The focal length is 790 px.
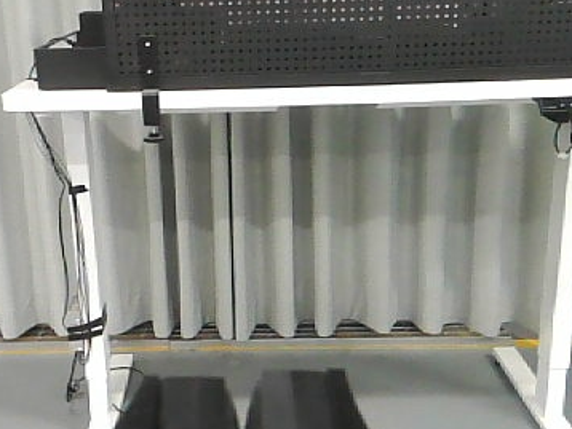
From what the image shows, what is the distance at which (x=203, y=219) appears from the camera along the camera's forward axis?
2161 millimetres

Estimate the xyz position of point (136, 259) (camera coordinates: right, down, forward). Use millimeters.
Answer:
(-425, 128, 2218)

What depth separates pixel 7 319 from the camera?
2225mm

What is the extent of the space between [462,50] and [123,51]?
0.577 m

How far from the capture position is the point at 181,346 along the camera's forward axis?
7.353 ft

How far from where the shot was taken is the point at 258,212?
216.3cm

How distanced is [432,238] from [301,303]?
414mm

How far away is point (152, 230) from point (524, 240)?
3.418 feet

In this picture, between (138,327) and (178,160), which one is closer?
(178,160)

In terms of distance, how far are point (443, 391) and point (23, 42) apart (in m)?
1.413

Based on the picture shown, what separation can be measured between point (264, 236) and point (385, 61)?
2.993 ft

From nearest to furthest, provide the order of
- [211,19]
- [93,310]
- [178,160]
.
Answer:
[211,19]
[93,310]
[178,160]

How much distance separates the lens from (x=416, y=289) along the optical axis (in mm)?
2279

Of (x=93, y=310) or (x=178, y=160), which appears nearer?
(x=93, y=310)

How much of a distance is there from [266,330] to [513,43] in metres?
1.195

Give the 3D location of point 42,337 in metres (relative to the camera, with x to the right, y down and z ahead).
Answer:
(-0.707, 0.358, 2.251)

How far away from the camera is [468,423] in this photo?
1888 mm

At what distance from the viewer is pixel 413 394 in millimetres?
2013

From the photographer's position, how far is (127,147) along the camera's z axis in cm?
211.6

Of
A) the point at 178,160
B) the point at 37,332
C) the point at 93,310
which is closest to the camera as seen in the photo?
the point at 93,310

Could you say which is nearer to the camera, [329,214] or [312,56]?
[312,56]

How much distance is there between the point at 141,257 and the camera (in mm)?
2218

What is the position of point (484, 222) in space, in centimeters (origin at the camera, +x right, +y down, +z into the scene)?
(54.4, 2.3, 220.6)
